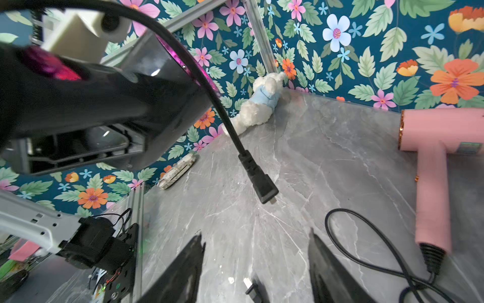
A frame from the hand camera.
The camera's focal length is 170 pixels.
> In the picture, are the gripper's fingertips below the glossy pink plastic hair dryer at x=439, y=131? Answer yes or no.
yes
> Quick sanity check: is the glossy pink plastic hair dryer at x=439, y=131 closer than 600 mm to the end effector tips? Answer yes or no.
yes
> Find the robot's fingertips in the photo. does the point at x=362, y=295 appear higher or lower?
lower
